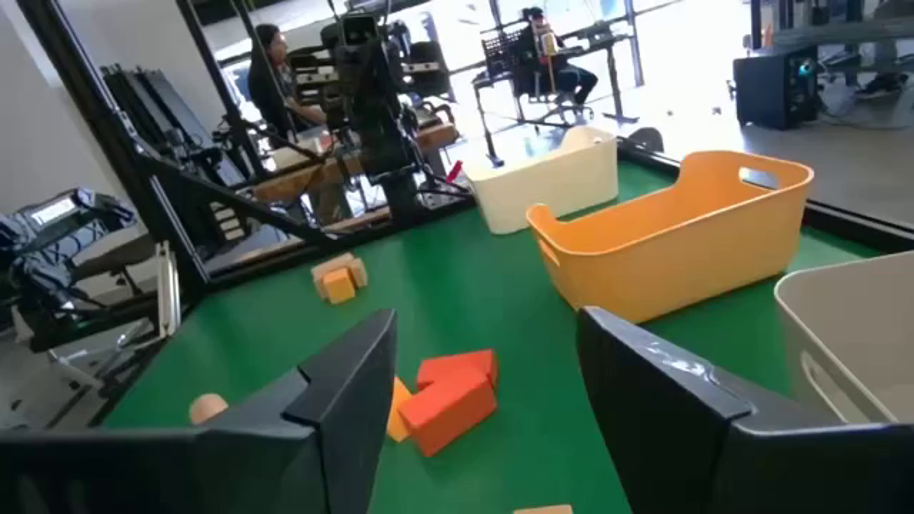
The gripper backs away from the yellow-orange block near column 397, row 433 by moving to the right.
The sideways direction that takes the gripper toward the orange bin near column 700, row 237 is right.
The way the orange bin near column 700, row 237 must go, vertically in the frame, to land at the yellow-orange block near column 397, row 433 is down.
